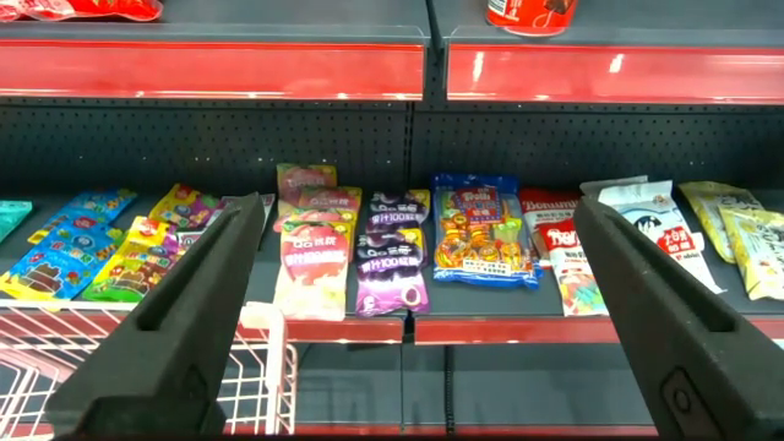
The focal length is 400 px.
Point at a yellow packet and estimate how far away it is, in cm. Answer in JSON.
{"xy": [755, 226], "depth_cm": 70.8}
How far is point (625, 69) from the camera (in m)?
0.29
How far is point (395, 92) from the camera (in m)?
0.30
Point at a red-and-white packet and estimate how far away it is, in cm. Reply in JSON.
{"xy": [548, 206], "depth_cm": 73.1}
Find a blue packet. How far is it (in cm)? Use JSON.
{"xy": [483, 252], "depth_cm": 63.6}
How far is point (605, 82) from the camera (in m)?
0.30
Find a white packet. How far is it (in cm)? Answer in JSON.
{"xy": [643, 202], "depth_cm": 69.5}
